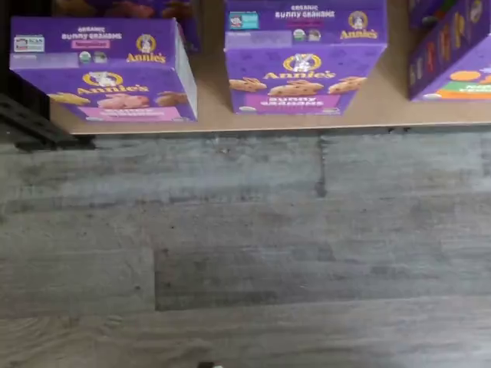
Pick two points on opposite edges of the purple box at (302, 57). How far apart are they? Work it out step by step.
True size ≈ 13.6 cm
Edges: (226, 57), (379, 57)
Apparent size = 379 − 226 = 153 px
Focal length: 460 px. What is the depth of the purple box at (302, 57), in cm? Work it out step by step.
Distance from the camera = focal length × true size ÷ apparent size = 460 × 13.6 ÷ 153 = 40.9 cm
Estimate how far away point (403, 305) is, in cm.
62.5
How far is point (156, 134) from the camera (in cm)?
66.0
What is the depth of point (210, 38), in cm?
59.9
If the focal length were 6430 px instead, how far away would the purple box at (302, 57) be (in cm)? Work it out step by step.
Distance from the camera = focal length × true size ÷ apparent size = 6430 × 13.6 ÷ 153 = 571.6 cm
